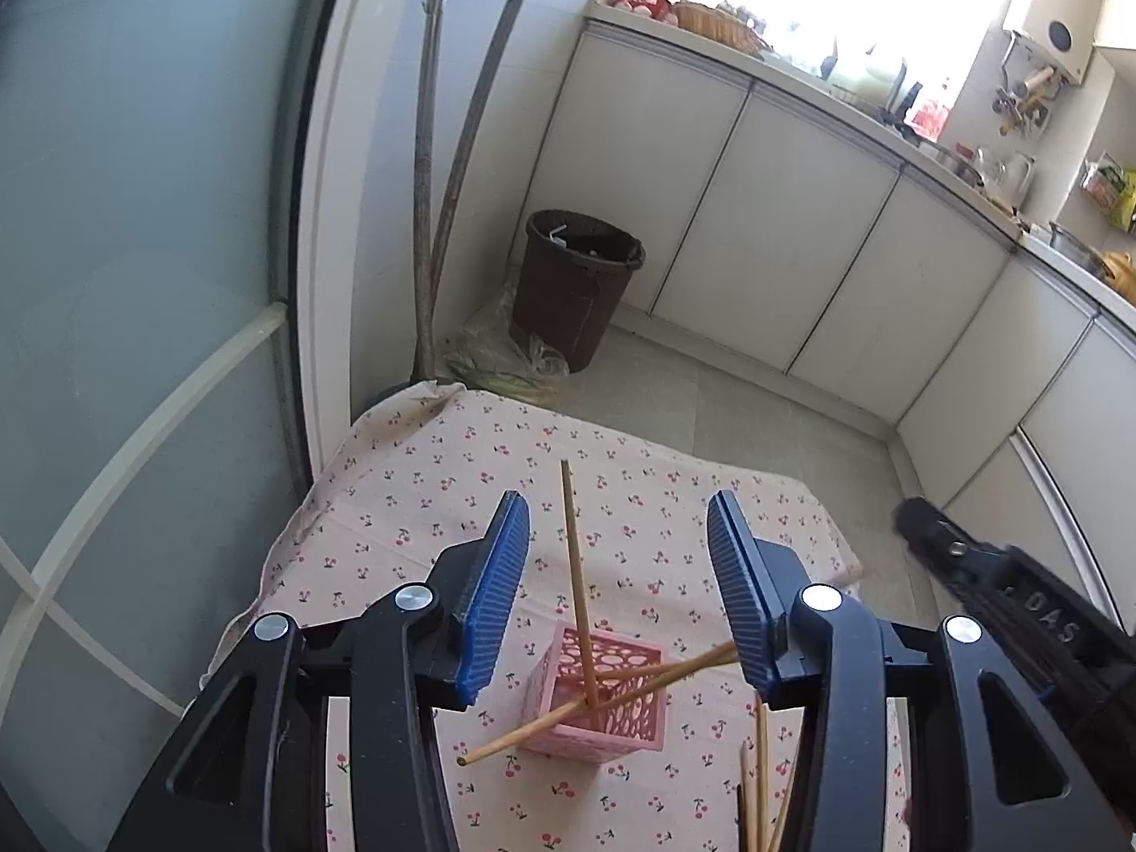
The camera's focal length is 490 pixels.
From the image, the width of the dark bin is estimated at twenty-one centimetres.
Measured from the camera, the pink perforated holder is twenty-six centimetres away.
